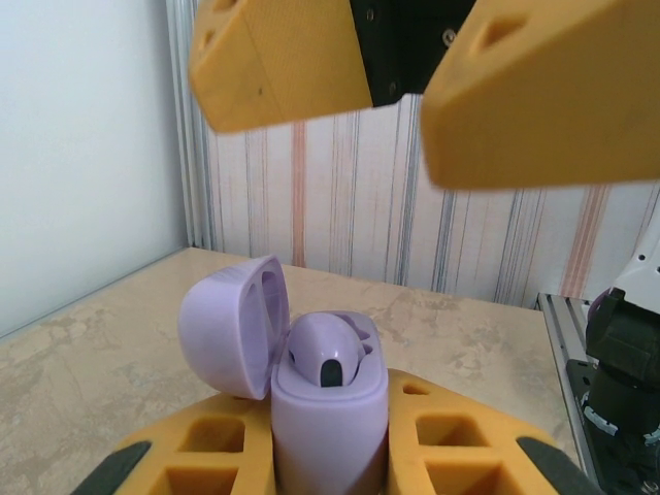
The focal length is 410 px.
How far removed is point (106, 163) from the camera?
766 mm

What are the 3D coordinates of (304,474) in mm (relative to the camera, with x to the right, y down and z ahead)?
(-3, 36, 64)

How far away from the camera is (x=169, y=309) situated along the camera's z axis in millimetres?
639

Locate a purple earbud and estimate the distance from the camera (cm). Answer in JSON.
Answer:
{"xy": [326, 357], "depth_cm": 6.7}

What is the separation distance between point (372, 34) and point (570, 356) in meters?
0.57

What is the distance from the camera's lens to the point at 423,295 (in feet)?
2.34

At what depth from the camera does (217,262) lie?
0.82 m

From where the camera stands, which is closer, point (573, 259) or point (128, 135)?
point (573, 259)

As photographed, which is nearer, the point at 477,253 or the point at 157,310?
the point at 157,310

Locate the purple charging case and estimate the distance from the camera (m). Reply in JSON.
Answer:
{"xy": [328, 418], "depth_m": 0.062}

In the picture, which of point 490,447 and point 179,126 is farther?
point 179,126

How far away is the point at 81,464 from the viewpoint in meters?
0.37

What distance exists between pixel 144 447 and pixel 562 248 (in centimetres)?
76.8

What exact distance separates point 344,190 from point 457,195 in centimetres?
21.4

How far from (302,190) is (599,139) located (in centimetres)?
79.3

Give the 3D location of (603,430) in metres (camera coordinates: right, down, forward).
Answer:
(0.290, 0.192, 0.419)

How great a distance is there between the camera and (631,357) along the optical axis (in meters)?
0.37

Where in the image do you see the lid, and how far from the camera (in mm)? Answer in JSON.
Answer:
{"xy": [232, 328], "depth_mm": 65}

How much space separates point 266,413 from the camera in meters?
0.07

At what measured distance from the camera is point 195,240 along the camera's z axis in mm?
949
